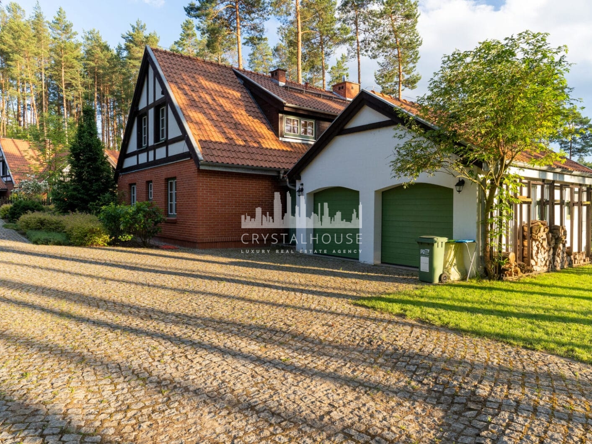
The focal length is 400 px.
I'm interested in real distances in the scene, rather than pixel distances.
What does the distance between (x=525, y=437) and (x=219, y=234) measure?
39.4 feet

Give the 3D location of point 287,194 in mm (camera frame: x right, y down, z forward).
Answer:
(-324, -1051, 15288)

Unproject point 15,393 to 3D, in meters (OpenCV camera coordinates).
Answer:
(-2.33, 1.43, 3.41)

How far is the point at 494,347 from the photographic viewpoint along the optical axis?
4.62m

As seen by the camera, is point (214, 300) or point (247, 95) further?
point (247, 95)

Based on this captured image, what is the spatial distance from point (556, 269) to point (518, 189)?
274 centimetres

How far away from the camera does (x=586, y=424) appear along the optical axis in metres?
2.99

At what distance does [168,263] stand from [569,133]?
9.58m

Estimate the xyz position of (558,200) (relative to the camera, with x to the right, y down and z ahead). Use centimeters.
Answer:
(714, -57, 1091)

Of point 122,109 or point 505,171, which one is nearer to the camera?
point 505,171

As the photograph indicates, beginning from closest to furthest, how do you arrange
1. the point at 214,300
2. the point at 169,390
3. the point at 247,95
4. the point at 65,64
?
the point at 169,390 < the point at 214,300 < the point at 247,95 < the point at 65,64

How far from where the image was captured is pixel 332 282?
27.6ft

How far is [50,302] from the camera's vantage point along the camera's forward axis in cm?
642

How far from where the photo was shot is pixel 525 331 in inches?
201

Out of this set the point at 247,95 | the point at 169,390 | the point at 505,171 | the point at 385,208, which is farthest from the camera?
the point at 247,95

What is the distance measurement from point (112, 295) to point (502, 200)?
765 centimetres

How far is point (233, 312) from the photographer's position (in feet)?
19.8

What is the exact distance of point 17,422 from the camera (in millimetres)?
2979

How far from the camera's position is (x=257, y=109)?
16.7m

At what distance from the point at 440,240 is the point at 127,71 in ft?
128

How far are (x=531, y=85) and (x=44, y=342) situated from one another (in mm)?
8491

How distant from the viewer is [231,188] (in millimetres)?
14128

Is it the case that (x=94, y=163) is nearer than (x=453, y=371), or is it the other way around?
(x=453, y=371)
